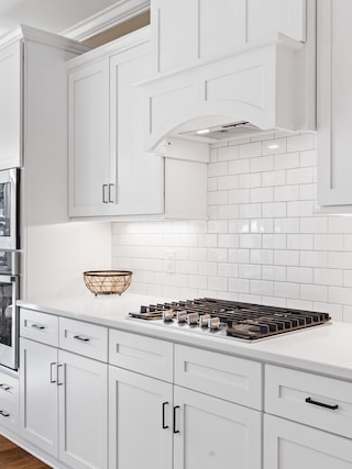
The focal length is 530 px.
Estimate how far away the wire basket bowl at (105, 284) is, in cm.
315.8
